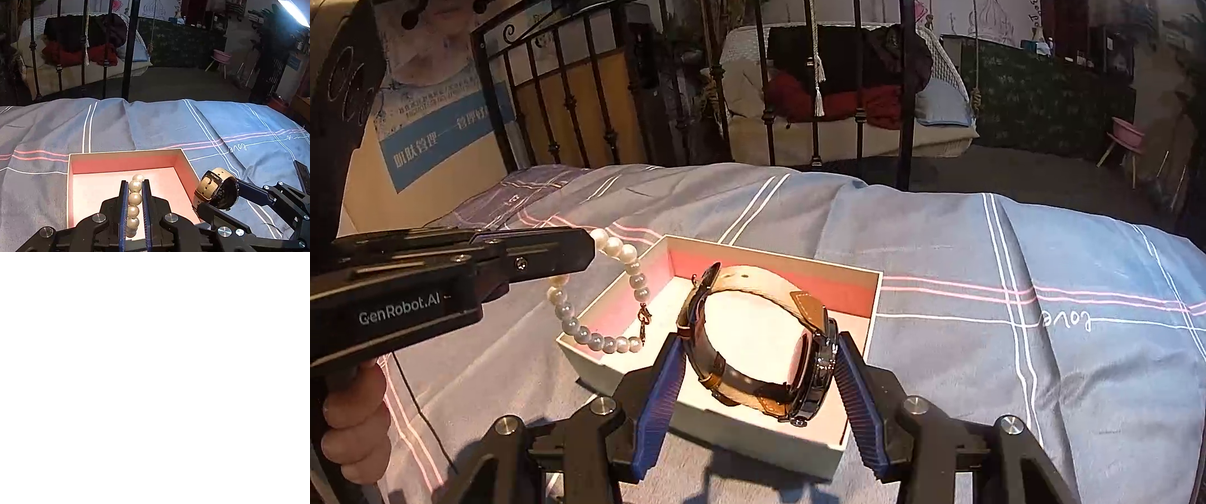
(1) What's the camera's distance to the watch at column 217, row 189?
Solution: ~17.8 cm
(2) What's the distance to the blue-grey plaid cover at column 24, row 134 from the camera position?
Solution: ~29.8 cm
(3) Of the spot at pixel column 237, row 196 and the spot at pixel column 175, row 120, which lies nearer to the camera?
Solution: The spot at pixel column 237, row 196
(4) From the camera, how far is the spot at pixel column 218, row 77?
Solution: ~277.8 cm
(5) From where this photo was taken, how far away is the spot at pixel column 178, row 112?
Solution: ~49.7 cm
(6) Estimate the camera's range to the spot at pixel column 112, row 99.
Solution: ~48.8 cm
